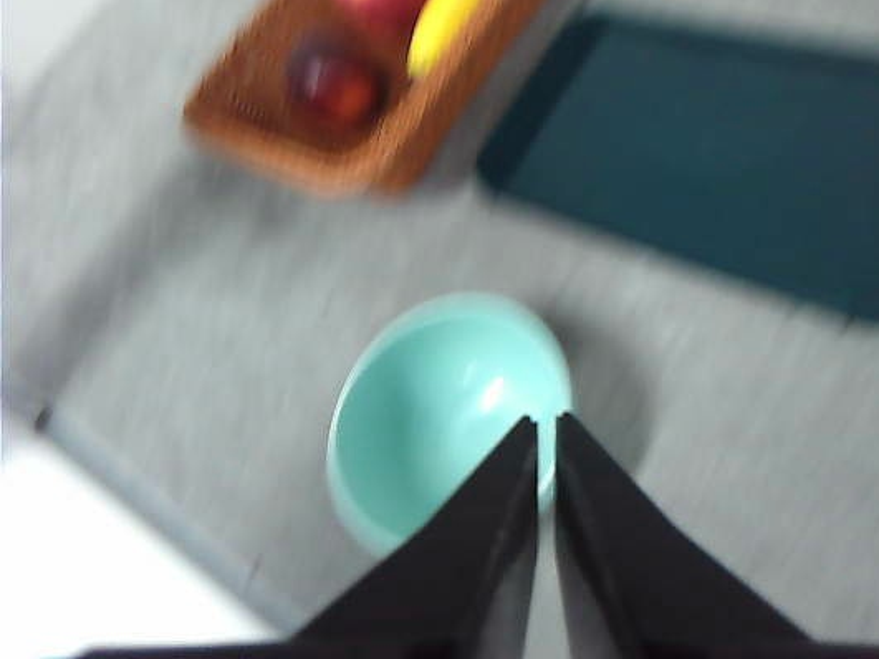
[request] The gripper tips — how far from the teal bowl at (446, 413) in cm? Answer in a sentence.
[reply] Measured from the fingertips, the teal bowl at (446, 413) is 29.1 centimeters away.
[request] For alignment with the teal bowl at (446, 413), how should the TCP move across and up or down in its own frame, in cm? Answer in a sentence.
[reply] The alignment correction needed for the teal bowl at (446, 413) in the gripper's own frame is 5.3 centimeters left and 15.1 centimeters down.
